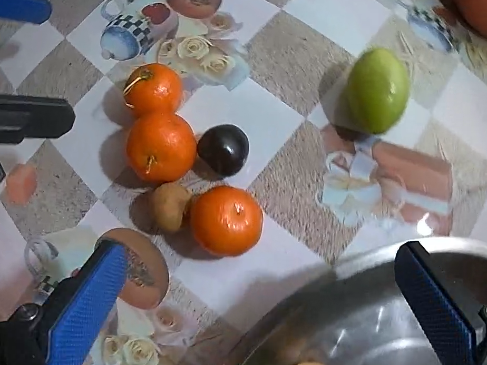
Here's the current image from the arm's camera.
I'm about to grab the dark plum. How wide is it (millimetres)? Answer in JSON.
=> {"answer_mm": 27}
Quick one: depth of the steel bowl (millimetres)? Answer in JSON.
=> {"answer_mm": 160}
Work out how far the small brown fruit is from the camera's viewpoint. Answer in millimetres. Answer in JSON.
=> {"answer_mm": 162}
